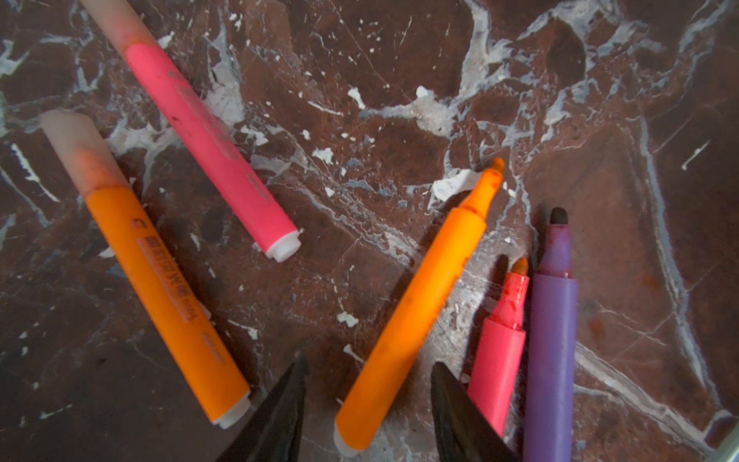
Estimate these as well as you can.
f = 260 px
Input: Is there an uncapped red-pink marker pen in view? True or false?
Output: true
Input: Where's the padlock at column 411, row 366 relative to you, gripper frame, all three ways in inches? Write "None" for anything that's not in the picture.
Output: None
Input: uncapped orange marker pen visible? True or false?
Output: true
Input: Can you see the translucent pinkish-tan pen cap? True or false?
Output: true
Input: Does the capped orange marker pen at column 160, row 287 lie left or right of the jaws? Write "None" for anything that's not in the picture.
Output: Relative to my fingers, the capped orange marker pen at column 160, row 287 is on my left.
